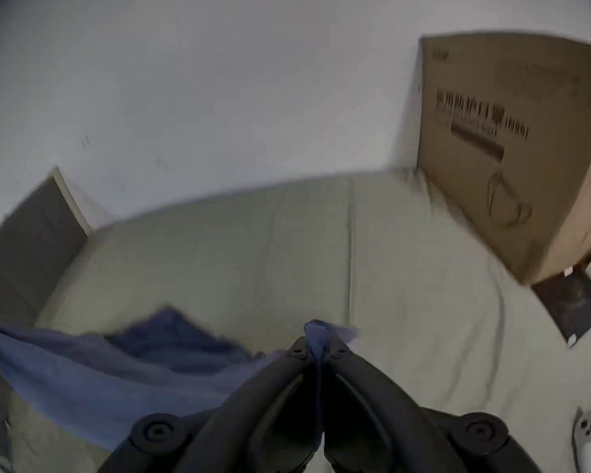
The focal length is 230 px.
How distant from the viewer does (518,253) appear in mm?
318

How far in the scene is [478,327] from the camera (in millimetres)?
272

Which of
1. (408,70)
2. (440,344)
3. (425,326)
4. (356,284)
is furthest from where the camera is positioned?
(408,70)

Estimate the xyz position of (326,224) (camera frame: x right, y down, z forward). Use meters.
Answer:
(0.073, -0.028, 0.545)

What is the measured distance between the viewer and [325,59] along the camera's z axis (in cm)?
54.0

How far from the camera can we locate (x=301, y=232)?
1.760 ft

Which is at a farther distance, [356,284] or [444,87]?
[444,87]

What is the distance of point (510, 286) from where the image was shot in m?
0.309

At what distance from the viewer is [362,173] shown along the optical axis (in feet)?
2.417

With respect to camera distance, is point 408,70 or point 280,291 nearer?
point 280,291

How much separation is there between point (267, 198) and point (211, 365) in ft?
1.642

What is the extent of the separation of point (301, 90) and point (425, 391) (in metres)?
0.763

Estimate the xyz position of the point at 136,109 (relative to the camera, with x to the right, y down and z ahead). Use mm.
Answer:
(-545, -426, 581)

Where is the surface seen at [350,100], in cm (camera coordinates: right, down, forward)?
(16.2, -42.4, 62.1)

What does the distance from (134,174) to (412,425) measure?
992 millimetres

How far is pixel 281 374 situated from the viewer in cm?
7.6

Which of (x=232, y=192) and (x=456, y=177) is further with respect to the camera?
(x=232, y=192)

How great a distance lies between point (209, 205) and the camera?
730 millimetres

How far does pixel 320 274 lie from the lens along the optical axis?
0.427 metres

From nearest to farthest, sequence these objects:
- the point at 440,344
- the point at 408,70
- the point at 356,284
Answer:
the point at 440,344 → the point at 356,284 → the point at 408,70

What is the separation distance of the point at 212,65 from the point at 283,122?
29.3 centimetres

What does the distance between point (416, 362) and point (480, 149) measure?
0.490 meters

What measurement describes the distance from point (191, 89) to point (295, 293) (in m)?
0.664
